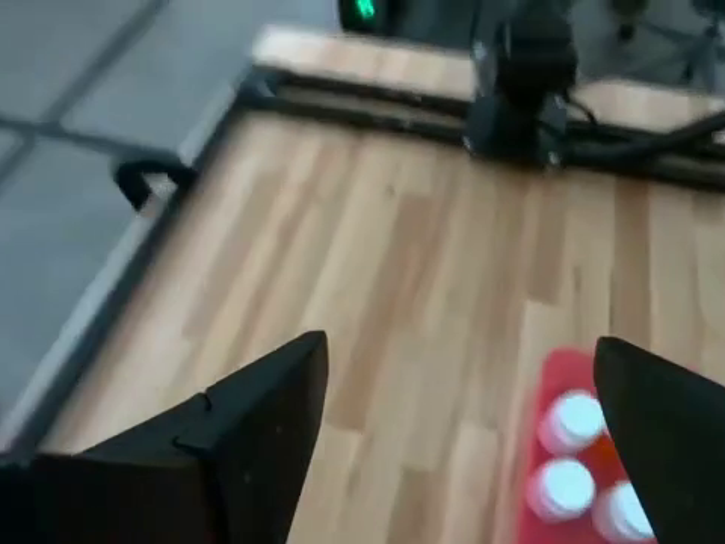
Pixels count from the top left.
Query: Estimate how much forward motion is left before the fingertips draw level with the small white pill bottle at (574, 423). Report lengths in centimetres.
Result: 22.8 centimetres
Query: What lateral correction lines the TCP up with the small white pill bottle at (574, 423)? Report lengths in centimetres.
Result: right by 10.8 centimetres
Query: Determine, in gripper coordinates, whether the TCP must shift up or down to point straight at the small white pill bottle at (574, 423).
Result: down
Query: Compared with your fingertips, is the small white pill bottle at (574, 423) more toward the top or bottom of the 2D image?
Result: bottom
